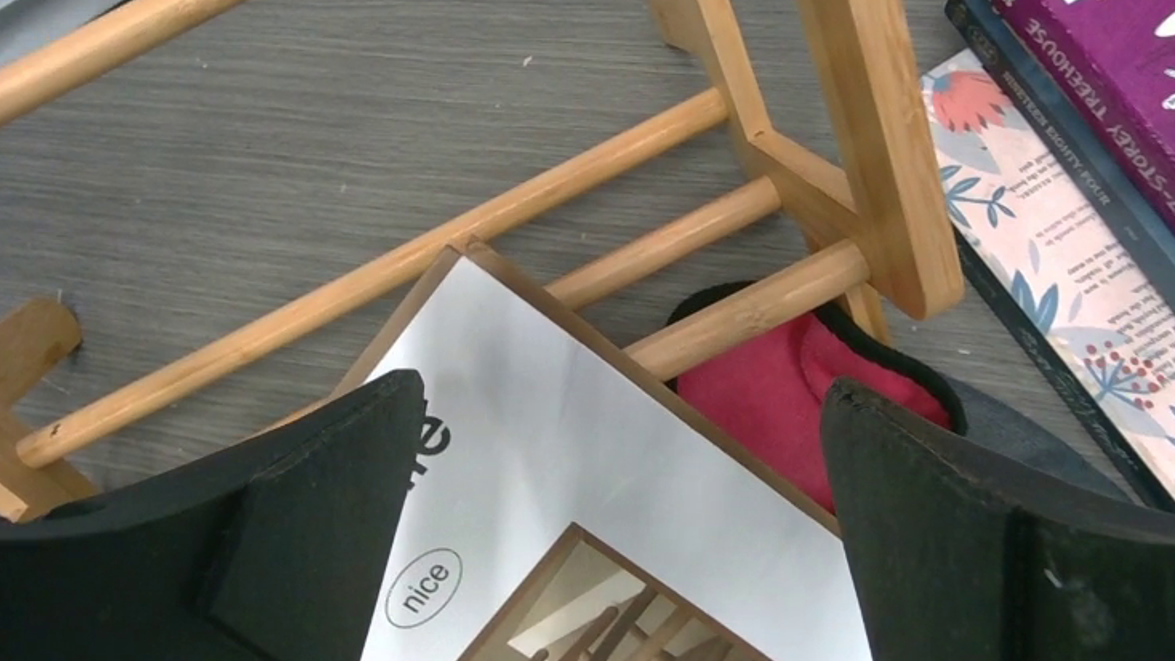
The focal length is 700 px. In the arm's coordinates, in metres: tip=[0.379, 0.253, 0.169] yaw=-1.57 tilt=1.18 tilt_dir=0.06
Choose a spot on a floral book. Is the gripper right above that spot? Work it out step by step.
Floral book: pixel (1074, 300)
Where the gripper would land: (633, 407)
Gap right in the picture ~ 0.156 m
Gap up in the picture ~ 0.053 m
Picture right, in the arm's axes = (cos(yaw), sin(yaw)) = (cos(-1.57), sin(-1.57)) = (0.001, -1.000)
Picture up, in the arm's axes = (-sin(yaw), cos(yaw)) = (1.000, 0.001)
Move = gap right * picture right + gap up * picture up = 0.156 * (0.001, -1.000) + 0.053 * (1.000, 0.001) = (0.053, -0.156) m
Target = tip + move = (0.379, 0.253) + (0.053, -0.156) = (0.432, 0.097) m
Length of the move = sqrt(0.053**2 + (-0.156)**2) = 0.165 m
Lined up (within 0.02 m)? 0.165 >= 0.02, so no
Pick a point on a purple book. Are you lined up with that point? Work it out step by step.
Purple book: pixel (1154, 0)
Where the gripper would land: (633, 407)
Gap right in the picture ~ 0.180 m
Gap up in the picture ~ 0.149 m
Picture right, in the arm's axes = (cos(yaw), sin(yaw)) = (cos(-1.57), sin(-1.57)) = (0.001, -1.000)
Picture up, in the arm's axes = (-sin(yaw), cos(yaw)) = (1.000, 0.001)
Move = gap right * picture right + gap up * picture up = 0.180 * (0.001, -1.000) + 0.149 * (1.000, 0.001) = (0.149, -0.180) m
Target = tip + move = (0.379, 0.253) + (0.149, -0.180) = (0.528, 0.073) m
Length of the move = sqrt(0.149**2 + (-0.180)**2) = 0.234 m
Lined up (within 0.02 m)? 0.234 >= 0.02, so no
